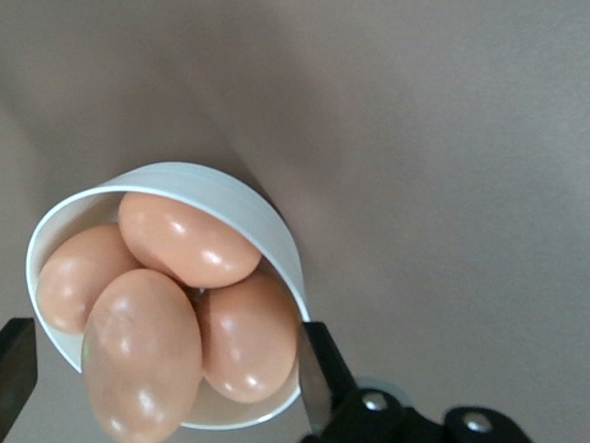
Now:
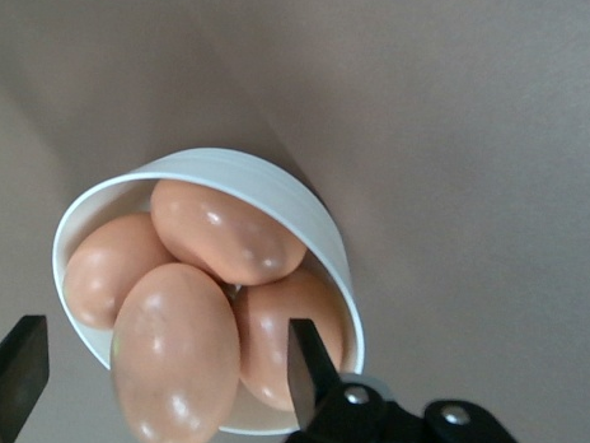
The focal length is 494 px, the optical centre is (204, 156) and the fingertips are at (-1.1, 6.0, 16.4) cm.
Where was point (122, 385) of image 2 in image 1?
[92, 383]
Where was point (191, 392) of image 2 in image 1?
[156, 387]
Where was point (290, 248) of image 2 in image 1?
[247, 254]
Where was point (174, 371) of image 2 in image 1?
[141, 368]
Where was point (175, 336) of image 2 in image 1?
[141, 337]
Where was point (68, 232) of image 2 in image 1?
[40, 242]
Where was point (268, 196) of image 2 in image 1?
[227, 207]
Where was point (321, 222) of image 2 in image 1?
[275, 230]
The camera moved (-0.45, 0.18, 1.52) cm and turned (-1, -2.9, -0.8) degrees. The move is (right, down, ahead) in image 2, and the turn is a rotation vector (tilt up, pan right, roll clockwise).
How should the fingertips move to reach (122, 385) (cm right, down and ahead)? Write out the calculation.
In image 1: (92, 383)
Lens distortion: small
Corrected for the turn = (92, 383) rotated by (1, 2.9, 0.8) degrees = (116, 369)
Shift in y = 369 - 385 = -16 px
Pixels from centre = 369 - 156 = 213 px
Depth = (focal length × move down - pixels from centre × move ahead) / shift = (494 × 0.18 - 213 × 1.52) / (-16) = (88.92 - 323.76) / (-16) = -234.84 / (-16) = 14.7 cm
Right of the camera = (x - centre x) × depth / focal length = (122 - 204) × 14.7 / 494 = -2.4 cm
Down from the camera = (y - centre y) × depth / focal length = (385 - 156) × 14.7 / 494 = 6.8 cm
From the fingertips = (right, down, depth) - fingertips = (-2.4, 6.8, 14.7) - (-1.1, 6.0, 16.4) = (-1.3, 0.8, -1.7) cm
Is that point where the fingertips would close? yes
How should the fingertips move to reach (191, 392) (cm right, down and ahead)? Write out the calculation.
In image 1: (156, 387)
Lens distortion: small
Corrected for the turn = (156, 387) rotated by (1, 2.9, 0.8) degrees = (178, 375)
Shift in y = 375 - 392 = -17 px
Pixels from centre = 375 - 156 = 219 px
Depth = (focal length × move down - pixels from centre × move ahead) / shift = (494 × 0.18 - 219 × 1.52) / (-17) = (88.92 - 332.88) / (-17) = -243.96 / (-17) = 14.4 cm
Right of the camera = (x - centre x) × depth / focal length = (191 - 204) × 14.4 / 494 = -0.4 cm
Down from the camera = (y - centre y) × depth / focal length = (392 - 156) × 14.4 / 494 = 6.9 cm
From the fingertips = (right, down, depth) - fingertips = (-0.4, 6.9, 14.4) - (-1.1, 6.0, 16.4) = (0.7, 0.9, -2.0) cm
Is that point where the fingertips would close? yes
